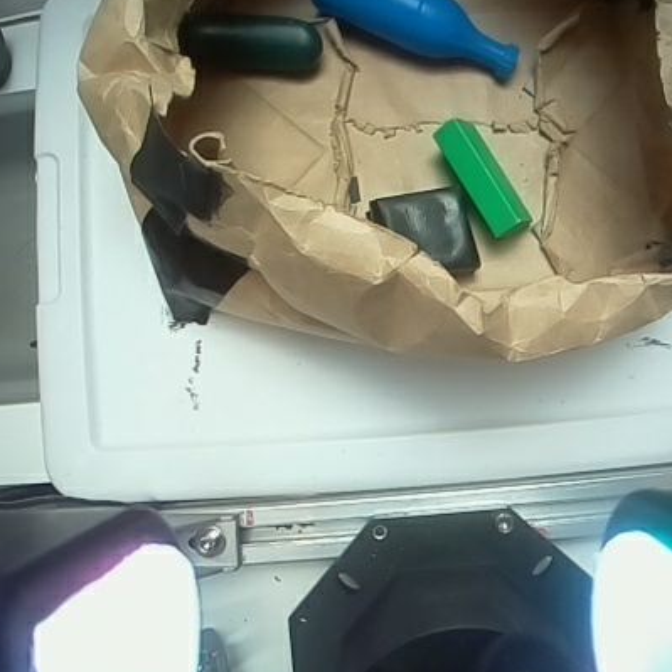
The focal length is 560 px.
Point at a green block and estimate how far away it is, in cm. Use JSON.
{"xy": [480, 177], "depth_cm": 26.8}
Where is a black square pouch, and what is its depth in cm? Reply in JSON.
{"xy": [432, 226], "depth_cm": 26.8}
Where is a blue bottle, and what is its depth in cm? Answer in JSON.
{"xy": [411, 10], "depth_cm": 27.5}
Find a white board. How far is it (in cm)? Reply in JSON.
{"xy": [371, 406], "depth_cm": 28.8}
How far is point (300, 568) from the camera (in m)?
0.283
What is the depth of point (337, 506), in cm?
28.6
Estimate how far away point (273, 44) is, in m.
0.285
